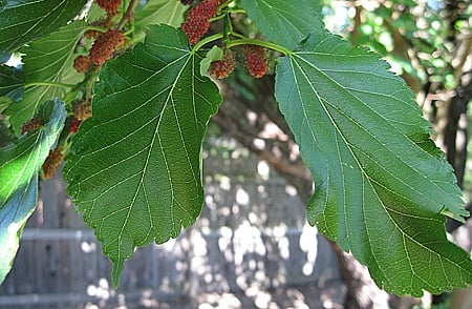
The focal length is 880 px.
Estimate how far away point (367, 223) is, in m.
0.39
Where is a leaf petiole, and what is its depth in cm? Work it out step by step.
Pixel: (258, 43)
Edges: (229, 42), (293, 52)
Size in pixels = √((293 − 229)² + (52 − 42)²) = 65 px
Actual size ≈ 3.2 cm
Distance = focal length × actual size ÷ size in pixels = 880 × 3.2 ÷ 65 = 43.3 cm
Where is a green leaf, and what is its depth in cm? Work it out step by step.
Pixel: (143, 145)
Edges: (115, 284), (172, 27)
Size in pixels = √((172 − 115)² + (284 − 27)²) = 263 px
Actual size ≈ 11.7 cm
Distance = focal length × actual size ÷ size in pixels = 880 × 11.7 ÷ 263 = 39.1 cm
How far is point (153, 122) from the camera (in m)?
0.39
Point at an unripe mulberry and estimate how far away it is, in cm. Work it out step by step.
Pixel: (106, 46)
Edges: (92, 61), (120, 32)
Size in pixels = √((120 − 92)² + (61 − 32)²) = 40 px
Actual size ≈ 2.0 cm
Distance = focal length × actual size ÷ size in pixels = 880 × 2.0 ÷ 40 = 44.0 cm
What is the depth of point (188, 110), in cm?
39.3
